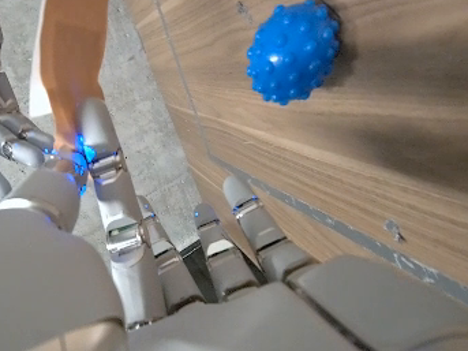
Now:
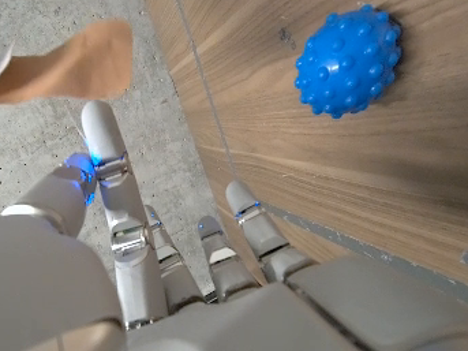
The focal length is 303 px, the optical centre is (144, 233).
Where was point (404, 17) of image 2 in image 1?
[342, 10]
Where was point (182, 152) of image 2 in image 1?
[152, 112]
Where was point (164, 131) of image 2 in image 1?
[133, 90]
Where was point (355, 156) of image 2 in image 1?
[305, 131]
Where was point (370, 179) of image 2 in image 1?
[317, 153]
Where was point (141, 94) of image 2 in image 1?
[107, 51]
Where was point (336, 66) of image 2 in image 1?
[280, 61]
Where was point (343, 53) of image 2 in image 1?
[286, 50]
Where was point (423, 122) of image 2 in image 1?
[357, 108]
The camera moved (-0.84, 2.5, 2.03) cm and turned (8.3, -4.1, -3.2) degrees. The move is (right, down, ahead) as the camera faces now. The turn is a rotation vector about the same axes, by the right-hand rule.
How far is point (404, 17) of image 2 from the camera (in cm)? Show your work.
Same point in image 1: (342, 10)
Lens distortion: small, but non-square pixels can throw off triangulation
Depth by eye ≈ 18.8 cm
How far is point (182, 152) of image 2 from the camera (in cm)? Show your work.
Same point in image 1: (152, 112)
Lens distortion: small, but non-square pixels can throw off triangulation
Depth by eye ≈ 79.2 cm
